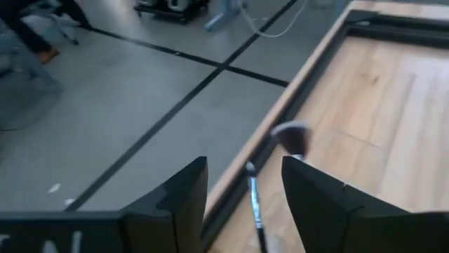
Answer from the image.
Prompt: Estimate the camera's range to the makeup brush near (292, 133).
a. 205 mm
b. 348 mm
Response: a.

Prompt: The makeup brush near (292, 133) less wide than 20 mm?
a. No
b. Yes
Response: a.

